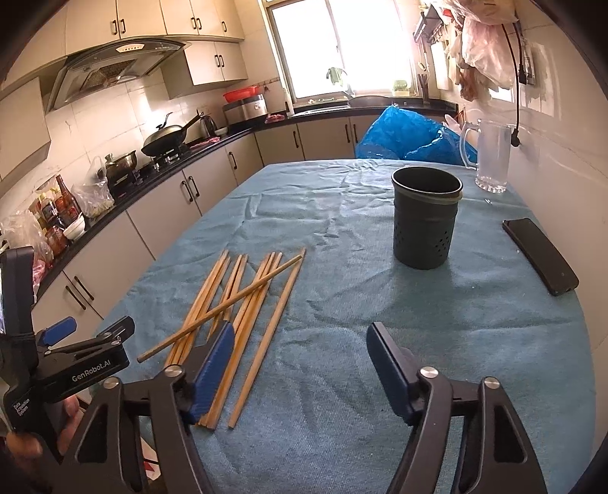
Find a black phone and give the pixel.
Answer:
[539, 254]

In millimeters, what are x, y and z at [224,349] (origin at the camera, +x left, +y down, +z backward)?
(35, 40, -100)

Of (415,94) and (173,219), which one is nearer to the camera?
(173,219)

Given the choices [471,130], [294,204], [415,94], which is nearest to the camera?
[294,204]

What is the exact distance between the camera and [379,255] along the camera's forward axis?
284mm

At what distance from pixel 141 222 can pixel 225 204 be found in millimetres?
657

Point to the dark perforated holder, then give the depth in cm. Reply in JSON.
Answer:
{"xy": [425, 220], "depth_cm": 20.9}

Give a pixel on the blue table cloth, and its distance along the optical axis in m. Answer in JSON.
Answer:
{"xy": [342, 380], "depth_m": 0.175}

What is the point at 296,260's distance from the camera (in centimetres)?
30.1

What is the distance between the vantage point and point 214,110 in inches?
68.70

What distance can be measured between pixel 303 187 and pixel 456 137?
581mm

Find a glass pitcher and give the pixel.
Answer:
(490, 155)

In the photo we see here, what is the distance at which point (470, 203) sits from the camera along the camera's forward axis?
32.9cm

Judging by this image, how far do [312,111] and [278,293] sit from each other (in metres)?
1.718

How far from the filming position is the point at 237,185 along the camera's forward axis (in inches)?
58.66

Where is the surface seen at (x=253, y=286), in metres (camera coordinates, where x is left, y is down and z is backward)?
(0.054, 0.027, -0.268)

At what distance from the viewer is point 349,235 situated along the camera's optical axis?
329 mm

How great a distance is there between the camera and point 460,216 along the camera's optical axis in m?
0.310

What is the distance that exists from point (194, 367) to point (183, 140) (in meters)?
1.550

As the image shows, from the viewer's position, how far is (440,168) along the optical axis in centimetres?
46.1

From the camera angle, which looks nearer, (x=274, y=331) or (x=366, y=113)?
(x=274, y=331)
